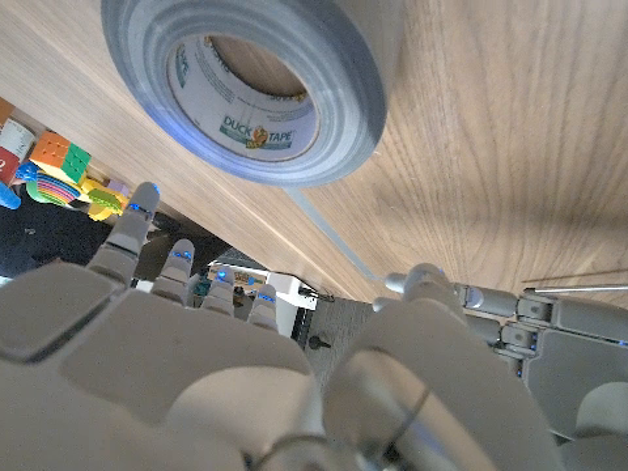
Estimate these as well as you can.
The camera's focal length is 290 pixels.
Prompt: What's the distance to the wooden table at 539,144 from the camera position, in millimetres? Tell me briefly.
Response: Looking through the camera, the wooden table at 539,144 is about 194 mm away.

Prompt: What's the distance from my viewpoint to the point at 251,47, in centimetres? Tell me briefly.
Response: Relative to the camera, the point at 251,47 sits at a depth of 16.7 cm.

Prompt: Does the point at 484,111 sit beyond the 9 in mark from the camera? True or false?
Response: False

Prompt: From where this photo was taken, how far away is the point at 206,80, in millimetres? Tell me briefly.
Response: Relative to the camera, the point at 206,80 sits at a depth of 164 mm.

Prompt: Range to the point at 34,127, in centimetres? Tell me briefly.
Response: From where the picture was taken, the point at 34,127 is about 42.5 cm away.

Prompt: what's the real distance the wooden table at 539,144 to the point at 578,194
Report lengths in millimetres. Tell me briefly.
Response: The estimated distance from the point at 578,194 to the wooden table at 539,144 is 60 mm.

